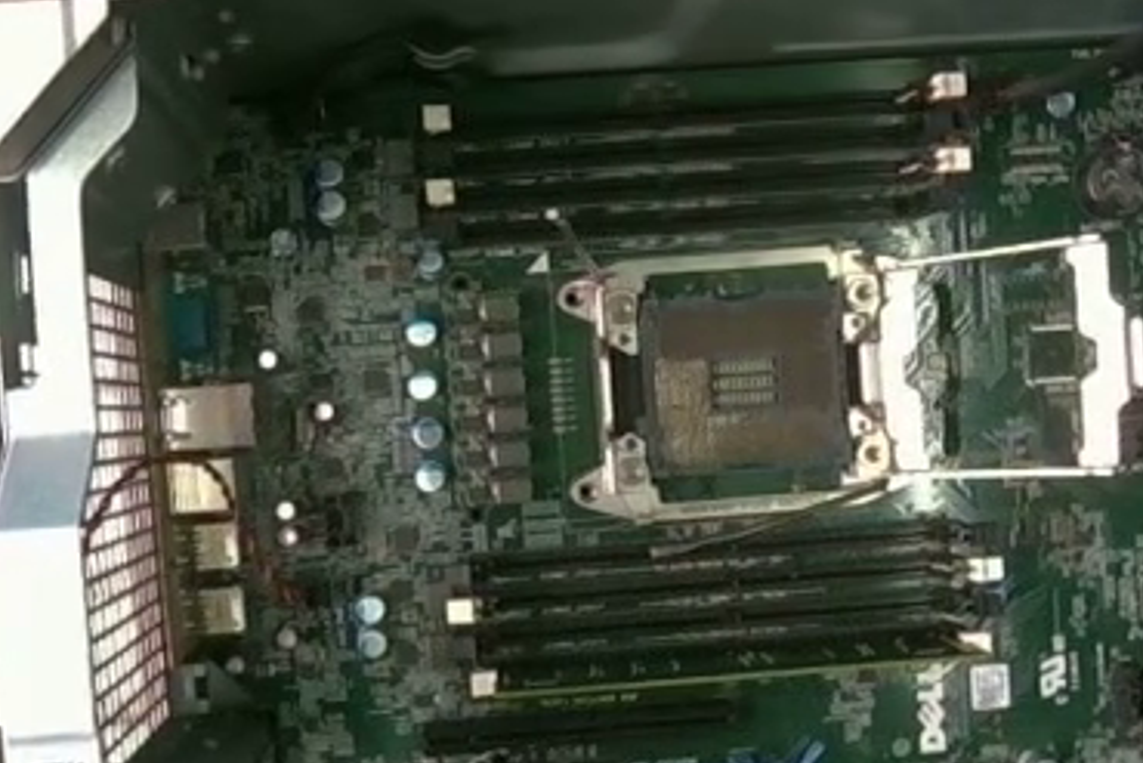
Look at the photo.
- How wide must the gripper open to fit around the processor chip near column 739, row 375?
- It measures about 5.8 centimeters.
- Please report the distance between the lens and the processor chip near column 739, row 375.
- The camera is 35.0 centimeters from the processor chip near column 739, row 375.
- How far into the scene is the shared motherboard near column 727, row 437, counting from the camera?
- The camera is 35.0 centimeters from the shared motherboard near column 727, row 437.
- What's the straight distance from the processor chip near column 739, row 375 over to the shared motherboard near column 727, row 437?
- Somewhere around 1.8 centimeters.
